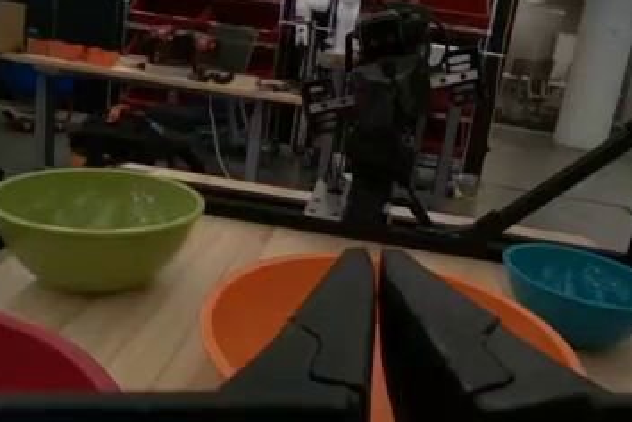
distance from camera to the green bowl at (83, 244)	470 mm
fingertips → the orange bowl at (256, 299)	315 mm
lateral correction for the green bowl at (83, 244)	217 mm to the left
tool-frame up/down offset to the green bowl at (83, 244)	154 mm down
